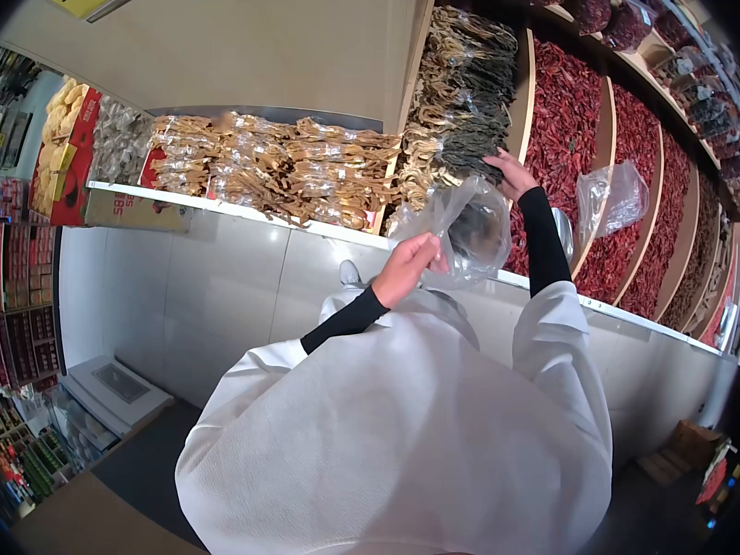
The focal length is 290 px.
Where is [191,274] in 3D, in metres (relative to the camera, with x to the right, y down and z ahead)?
(-1.156, -0.019, 1.596)

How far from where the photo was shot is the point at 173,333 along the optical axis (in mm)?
1657

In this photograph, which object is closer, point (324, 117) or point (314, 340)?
point (314, 340)

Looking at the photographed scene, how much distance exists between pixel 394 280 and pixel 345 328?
0.109 meters

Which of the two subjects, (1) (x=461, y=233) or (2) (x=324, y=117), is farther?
(1) (x=461, y=233)

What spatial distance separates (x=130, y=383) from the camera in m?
1.592

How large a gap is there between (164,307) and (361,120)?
6.153ft

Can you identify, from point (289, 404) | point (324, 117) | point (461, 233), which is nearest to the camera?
point (289, 404)

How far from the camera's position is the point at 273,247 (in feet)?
4.974

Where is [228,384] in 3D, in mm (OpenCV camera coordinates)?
(-196, 149, 341)

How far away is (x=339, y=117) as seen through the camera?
49.9cm

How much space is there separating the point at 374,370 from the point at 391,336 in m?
0.072

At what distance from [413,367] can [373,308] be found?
0.120 m

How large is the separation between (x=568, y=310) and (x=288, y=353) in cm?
42.2

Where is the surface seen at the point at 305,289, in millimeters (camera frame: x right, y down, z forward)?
(-369, 68, 1609)

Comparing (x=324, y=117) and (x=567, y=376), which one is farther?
(x=324, y=117)

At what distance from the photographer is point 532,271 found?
42.6cm

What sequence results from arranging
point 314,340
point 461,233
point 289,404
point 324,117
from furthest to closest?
1. point 461,233
2. point 324,117
3. point 314,340
4. point 289,404

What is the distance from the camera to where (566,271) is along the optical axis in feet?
1.259

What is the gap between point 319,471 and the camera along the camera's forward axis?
0.184 metres

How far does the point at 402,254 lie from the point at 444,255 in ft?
0.203

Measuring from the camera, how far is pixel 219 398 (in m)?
0.301

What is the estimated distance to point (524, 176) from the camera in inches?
17.08
